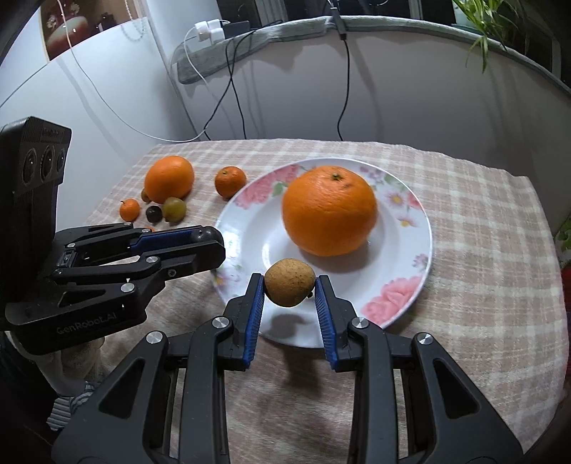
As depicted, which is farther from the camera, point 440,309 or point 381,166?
point 381,166

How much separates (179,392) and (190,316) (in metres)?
0.070

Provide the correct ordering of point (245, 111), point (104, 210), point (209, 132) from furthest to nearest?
point (209, 132) → point (245, 111) → point (104, 210)

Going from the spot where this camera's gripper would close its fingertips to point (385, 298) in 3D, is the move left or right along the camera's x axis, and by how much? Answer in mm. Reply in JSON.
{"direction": "right", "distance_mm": 62}

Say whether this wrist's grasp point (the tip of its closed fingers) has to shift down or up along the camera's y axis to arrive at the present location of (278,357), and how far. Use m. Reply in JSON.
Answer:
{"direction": "down", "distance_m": 0.055}

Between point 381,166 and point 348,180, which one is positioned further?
point 381,166

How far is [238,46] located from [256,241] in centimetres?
43.1

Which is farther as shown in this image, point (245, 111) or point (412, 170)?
point (245, 111)

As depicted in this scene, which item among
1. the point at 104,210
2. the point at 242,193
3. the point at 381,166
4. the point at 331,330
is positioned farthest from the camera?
the point at 104,210

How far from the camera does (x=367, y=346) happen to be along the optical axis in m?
0.064

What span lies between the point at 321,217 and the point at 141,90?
0.595 metres

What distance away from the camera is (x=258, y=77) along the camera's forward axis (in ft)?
1.335

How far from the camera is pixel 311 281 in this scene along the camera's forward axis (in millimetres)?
114

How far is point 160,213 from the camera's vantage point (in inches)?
10.49

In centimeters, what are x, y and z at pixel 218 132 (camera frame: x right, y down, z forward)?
(-20.2, -27.2, 58.1)

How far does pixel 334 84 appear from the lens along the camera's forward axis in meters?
0.361

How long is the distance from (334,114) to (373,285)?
1.281 ft

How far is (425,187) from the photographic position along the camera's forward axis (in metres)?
0.208

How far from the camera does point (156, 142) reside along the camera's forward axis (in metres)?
0.501

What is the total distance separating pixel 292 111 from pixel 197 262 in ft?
1.429

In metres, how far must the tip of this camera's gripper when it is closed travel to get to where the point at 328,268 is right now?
0.052

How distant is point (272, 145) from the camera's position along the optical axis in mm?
327

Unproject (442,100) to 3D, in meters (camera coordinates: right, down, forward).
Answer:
(0.286, -0.231, 0.281)

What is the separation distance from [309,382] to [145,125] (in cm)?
63.5

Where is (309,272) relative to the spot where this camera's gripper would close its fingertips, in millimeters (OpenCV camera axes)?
(11, -11, -13)

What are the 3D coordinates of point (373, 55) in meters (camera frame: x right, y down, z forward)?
(0.153, -0.302, 0.281)

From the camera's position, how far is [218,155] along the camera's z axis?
34.6 cm
